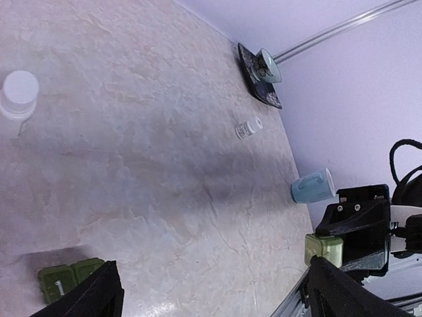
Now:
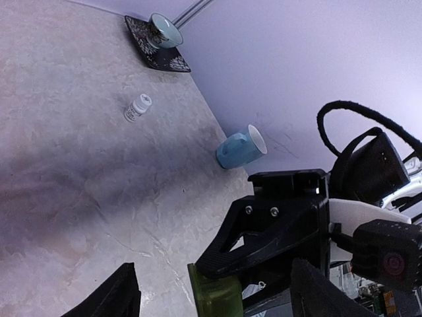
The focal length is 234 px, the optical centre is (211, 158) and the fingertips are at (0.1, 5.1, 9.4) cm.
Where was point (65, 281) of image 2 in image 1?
[174, 255]
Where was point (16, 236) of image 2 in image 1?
[144, 201]
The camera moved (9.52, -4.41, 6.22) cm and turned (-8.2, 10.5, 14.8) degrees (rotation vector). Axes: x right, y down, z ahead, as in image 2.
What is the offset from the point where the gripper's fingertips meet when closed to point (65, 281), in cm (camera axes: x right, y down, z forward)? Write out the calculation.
Same point in image 1: (174, 255)
Lens distortion: too large to triangulate
Estimated depth: about 19.5 cm
Right of the camera: about -15.9 cm
Down from the camera: about 13.3 cm
From the fingertips = (right, down, depth) - fingertips = (-15.9, 13.3, 19.5) - (0.1, 5.1, 9.4) = (-16.0, 8.2, 10.1) cm
If I closed now, would that point be between the fingertips? no
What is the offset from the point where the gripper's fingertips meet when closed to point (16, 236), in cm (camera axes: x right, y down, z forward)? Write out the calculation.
Same point in image 1: (144, 201)
Lens distortion: too large to triangulate
Estimated depth: about 17.3 cm
Right of the camera: about -20.3 cm
Down from the camera: about 8.0 cm
From the fingertips = (right, down, depth) - fingertips = (-20.3, 8.0, 17.3) - (0.1, 5.1, 9.4) = (-20.4, 2.9, 7.9) cm
If I closed now, would that point be between the fingertips? no
